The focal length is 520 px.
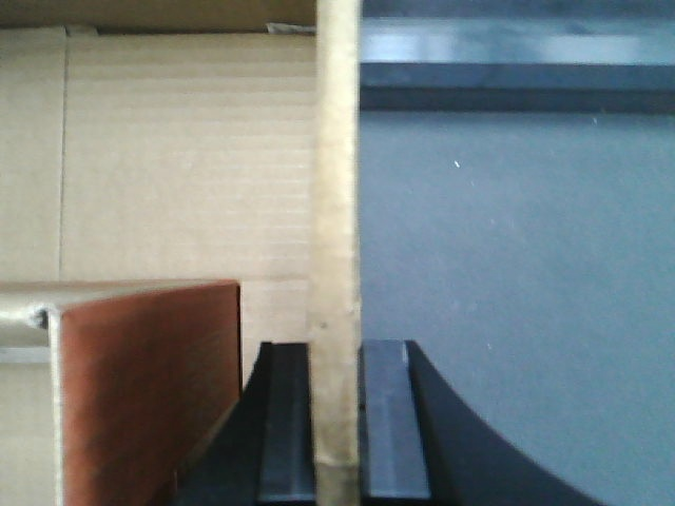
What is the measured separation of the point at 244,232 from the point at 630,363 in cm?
42.1

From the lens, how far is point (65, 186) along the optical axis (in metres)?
0.27

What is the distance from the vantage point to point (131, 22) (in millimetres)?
268

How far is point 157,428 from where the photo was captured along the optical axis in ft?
0.47

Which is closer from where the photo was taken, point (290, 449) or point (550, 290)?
point (290, 449)

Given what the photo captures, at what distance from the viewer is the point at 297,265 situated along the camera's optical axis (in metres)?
0.27

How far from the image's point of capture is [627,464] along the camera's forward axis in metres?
0.47

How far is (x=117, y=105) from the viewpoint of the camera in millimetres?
276

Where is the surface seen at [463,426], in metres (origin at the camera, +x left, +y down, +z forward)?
(-0.020, 0.030, 0.083)

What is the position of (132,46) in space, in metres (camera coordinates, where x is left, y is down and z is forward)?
(0.108, -0.100, 0.279)

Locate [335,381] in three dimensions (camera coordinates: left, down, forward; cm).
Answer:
(0.0, 2.3, 8.3)

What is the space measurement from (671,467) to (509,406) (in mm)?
139

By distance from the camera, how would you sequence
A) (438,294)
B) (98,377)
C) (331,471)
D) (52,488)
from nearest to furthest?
(331,471), (98,377), (52,488), (438,294)

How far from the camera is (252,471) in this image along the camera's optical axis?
0.07 m

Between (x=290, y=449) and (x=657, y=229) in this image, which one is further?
(x=657, y=229)

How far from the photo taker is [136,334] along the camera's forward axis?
0.13m

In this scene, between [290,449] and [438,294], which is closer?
[290,449]

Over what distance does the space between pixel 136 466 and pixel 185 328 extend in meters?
0.04

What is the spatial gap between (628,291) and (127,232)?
491 mm

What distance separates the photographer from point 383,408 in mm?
90

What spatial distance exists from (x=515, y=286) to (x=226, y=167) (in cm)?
37.8

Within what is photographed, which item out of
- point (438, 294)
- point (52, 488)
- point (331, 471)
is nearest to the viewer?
point (331, 471)

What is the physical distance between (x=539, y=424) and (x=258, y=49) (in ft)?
1.35
